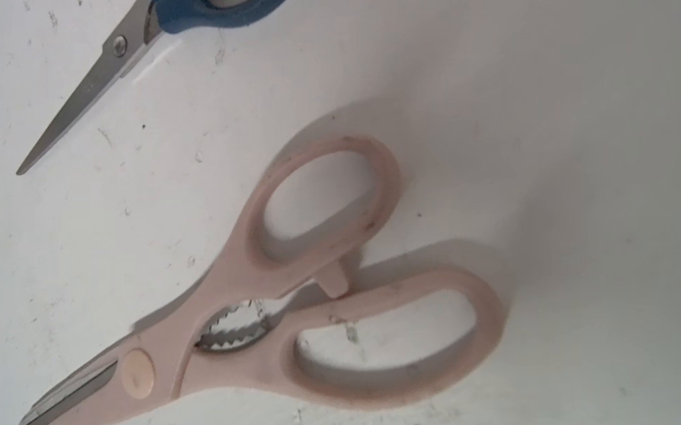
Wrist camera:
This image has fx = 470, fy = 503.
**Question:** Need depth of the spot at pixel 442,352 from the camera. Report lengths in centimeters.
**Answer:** 13.6 cm

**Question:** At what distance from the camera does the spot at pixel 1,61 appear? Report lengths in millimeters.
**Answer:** 202 mm

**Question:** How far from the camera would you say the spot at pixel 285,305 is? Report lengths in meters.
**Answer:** 0.150 m

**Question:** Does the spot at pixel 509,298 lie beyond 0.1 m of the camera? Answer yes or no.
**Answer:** yes

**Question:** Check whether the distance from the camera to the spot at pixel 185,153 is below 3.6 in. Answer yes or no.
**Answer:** no

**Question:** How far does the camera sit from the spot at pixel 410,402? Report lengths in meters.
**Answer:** 0.138 m

